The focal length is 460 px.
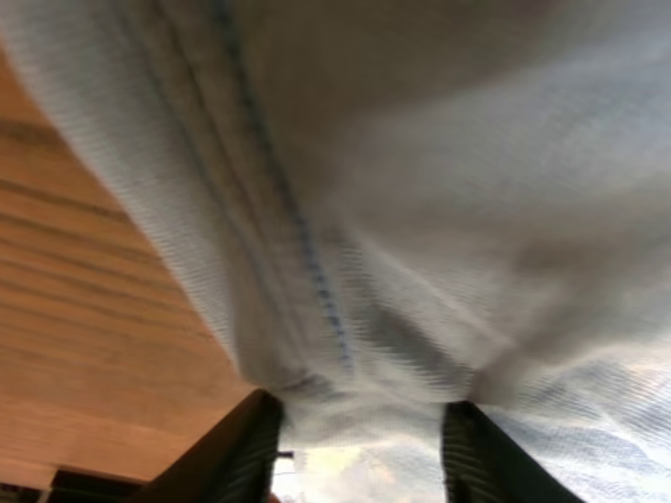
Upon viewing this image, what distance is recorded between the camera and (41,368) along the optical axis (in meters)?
0.113

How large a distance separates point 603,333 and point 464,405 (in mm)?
29

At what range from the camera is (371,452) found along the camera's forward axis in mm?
118

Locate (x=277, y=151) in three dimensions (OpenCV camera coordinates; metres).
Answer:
(-0.006, -0.011, 0.052)

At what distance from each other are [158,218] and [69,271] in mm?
25

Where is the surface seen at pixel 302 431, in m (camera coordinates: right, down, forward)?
(-0.008, 0.045, 0.113)

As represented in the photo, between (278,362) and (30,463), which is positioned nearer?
(278,362)

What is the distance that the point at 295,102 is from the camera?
0.153 feet

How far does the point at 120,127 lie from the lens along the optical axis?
0.053 meters

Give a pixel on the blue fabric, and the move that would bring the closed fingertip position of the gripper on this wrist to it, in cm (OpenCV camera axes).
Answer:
(474, 210), offset (1.1, -3.9, -4.2)

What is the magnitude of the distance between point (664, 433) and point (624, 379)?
25 mm

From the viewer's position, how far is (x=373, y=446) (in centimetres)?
11.4

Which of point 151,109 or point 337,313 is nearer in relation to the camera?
point 151,109

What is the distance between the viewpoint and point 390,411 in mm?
99

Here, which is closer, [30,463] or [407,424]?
[407,424]

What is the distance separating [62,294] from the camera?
0.084 metres

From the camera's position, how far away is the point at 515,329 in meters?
0.070

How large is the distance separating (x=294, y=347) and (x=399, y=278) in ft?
0.094
